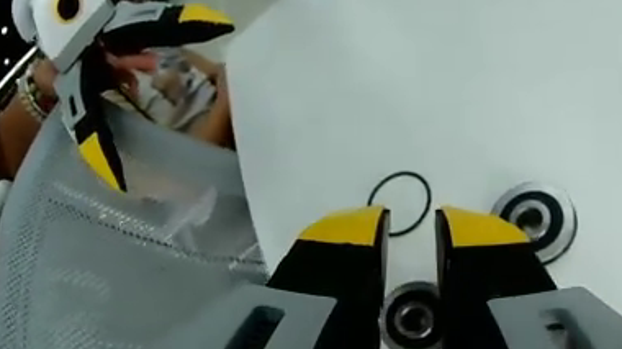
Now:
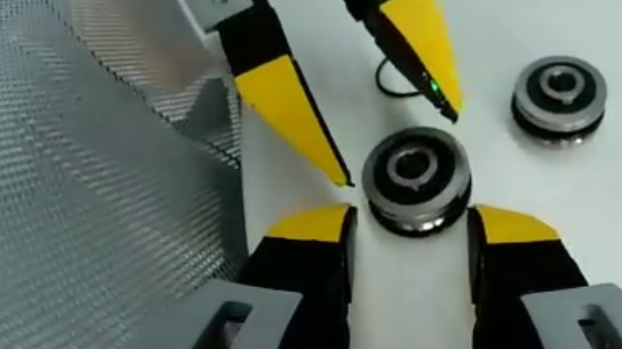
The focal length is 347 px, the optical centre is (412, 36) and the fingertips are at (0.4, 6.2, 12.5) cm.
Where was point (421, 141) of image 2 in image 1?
[420, 299]
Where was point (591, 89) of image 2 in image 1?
[559, 219]
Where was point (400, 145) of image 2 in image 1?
[403, 301]
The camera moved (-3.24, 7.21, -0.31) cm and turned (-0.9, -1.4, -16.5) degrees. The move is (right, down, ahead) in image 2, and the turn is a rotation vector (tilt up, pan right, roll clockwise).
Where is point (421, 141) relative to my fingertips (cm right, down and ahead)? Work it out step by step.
In image 1: (420, 299)
Lens distortion: too large to triangulate
Depth by eye: about 13.2 cm
Right of the camera = (x - centre x) * depth / focal length = (421 - 412) * 13.2 / 347 = 0.3 cm
Down from the camera = (y - centre y) * depth / focal length = (141 - 36) * 13.2 / 347 = 4.0 cm
From the fingertips = (right, down, depth) - fingertips = (0.3, 4.0, 13.2) - (0.4, 6.2, 12.5) = (-0.1, -2.2, 0.7) cm
Between the fingers? no
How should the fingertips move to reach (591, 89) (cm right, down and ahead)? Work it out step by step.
In image 1: (559, 219)
Lens distortion: too large to triangulate
Depth by eye: about 13.1 cm
Right of the camera: about 7.6 cm
Down from the camera: about 2.2 cm
From the fingertips = (right, down, depth) - fingertips = (7.6, 2.2, 13.1) - (0.4, 6.2, 12.5) = (7.2, -4.0, 0.6) cm
Between the fingers? no
